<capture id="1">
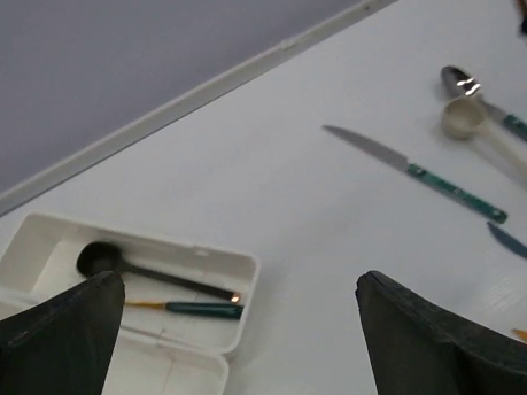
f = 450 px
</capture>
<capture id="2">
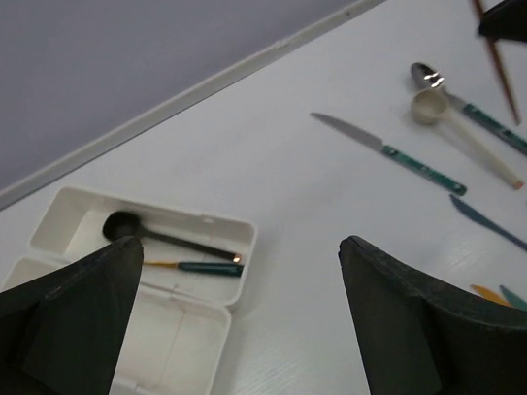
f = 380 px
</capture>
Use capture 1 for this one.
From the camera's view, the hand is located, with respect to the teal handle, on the left.
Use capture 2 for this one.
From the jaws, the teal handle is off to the right as seen in the photo.
